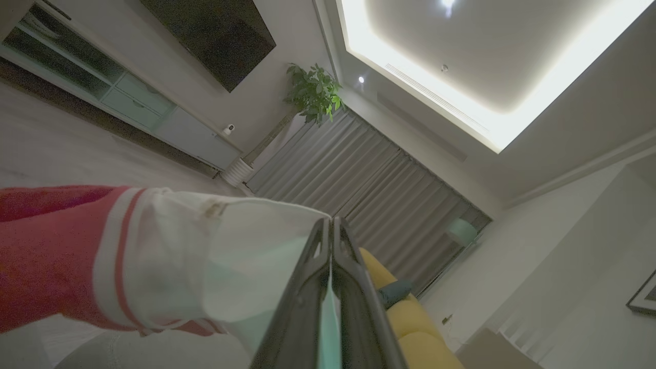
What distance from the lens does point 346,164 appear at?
3.818 m

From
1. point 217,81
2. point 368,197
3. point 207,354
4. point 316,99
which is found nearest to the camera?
point 207,354

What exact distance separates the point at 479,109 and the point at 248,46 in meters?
2.360

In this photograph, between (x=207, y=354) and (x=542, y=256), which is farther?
(x=542, y=256)

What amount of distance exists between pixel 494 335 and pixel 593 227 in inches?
34.25

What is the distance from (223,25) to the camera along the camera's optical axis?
2092 millimetres

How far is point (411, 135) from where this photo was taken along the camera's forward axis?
360.5 cm

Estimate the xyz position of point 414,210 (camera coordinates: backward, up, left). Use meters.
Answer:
(-3.491, -0.080, -1.191)

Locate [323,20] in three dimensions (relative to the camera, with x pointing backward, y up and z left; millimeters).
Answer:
(-2930, 2169, 65)

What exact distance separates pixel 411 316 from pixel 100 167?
202.2 cm

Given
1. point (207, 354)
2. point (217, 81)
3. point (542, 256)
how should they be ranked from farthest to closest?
point (217, 81)
point (542, 256)
point (207, 354)

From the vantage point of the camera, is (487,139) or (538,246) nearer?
(538,246)

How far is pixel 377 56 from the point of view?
3101 mm

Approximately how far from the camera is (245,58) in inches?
96.56

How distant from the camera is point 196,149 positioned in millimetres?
2568

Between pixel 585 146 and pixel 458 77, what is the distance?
1214 millimetres

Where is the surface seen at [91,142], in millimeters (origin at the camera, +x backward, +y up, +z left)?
(-1556, 401, 1511)

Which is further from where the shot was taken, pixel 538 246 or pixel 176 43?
pixel 176 43

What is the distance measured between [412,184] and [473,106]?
4.201ft

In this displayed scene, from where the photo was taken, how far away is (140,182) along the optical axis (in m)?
1.643

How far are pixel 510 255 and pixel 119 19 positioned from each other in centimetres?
324.2

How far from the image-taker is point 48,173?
1.075 m

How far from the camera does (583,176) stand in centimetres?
182.9
